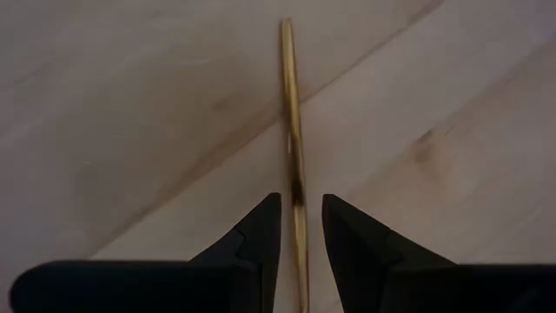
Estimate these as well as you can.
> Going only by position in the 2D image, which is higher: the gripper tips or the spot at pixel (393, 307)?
the gripper tips
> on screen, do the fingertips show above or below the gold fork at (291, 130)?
below
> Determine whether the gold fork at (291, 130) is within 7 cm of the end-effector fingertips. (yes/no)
yes
